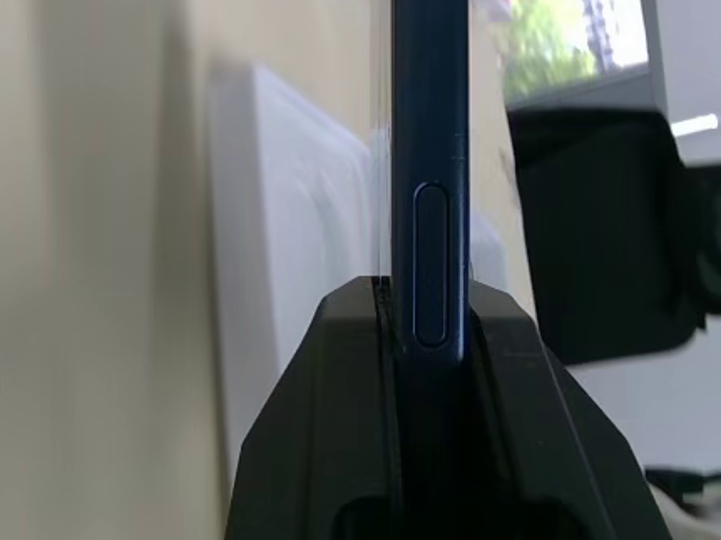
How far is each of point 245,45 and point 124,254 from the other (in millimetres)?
101

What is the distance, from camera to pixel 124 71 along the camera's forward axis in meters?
0.17

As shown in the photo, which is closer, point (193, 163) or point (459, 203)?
point (459, 203)

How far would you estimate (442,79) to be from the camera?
2.91 inches

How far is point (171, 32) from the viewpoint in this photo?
0.19 meters

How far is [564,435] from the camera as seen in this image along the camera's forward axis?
64 mm

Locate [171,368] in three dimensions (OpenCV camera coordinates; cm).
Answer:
(-5.0, 2.6, 17.5)

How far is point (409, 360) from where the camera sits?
71 millimetres

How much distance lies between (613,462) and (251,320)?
156mm

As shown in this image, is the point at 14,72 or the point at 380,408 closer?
the point at 380,408

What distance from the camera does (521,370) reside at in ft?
0.23

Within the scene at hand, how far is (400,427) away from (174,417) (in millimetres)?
118

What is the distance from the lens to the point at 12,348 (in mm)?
133

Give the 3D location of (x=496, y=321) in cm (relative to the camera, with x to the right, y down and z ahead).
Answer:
(1.6, 0.6, 7.8)

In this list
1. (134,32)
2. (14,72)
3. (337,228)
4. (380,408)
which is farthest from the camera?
(337,228)

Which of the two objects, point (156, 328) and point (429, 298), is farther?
point (156, 328)

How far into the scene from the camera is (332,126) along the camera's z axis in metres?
0.28

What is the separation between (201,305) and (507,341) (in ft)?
0.43

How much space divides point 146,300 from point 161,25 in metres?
0.08

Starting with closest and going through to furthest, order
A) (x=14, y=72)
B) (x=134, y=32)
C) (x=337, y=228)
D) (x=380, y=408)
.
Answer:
1. (x=380, y=408)
2. (x=14, y=72)
3. (x=134, y=32)
4. (x=337, y=228)

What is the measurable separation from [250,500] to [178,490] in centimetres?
12.1

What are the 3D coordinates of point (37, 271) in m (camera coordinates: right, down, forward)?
(-0.070, 0.000, 0.141)

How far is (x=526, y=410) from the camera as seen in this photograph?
0.214 ft
